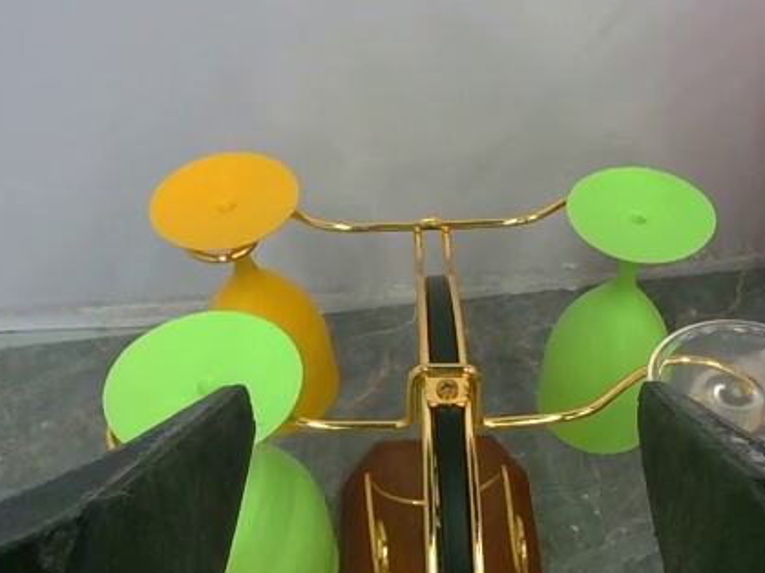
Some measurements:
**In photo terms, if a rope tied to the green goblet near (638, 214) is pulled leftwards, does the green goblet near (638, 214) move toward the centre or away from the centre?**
Toward the centre.

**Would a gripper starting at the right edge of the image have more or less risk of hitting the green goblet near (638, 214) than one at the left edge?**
More.

